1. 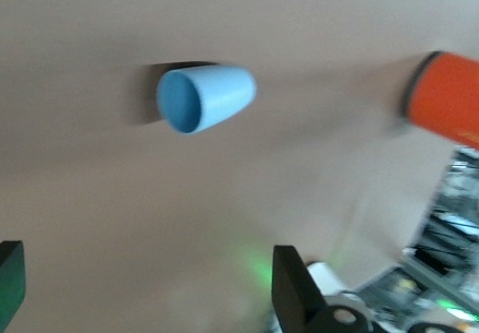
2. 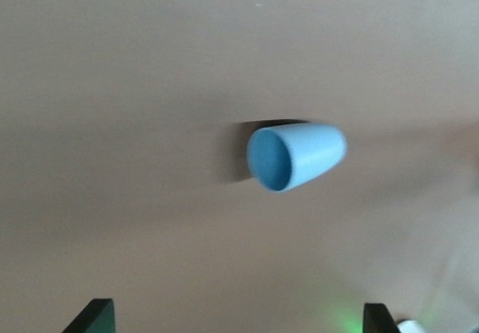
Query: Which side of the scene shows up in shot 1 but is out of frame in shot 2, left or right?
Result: right
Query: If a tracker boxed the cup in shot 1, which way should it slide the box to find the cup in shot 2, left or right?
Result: right
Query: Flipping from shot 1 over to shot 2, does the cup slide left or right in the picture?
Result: right
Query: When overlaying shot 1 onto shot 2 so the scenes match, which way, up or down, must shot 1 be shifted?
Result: down
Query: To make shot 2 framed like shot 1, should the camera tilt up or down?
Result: down
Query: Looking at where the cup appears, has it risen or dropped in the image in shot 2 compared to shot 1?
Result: dropped
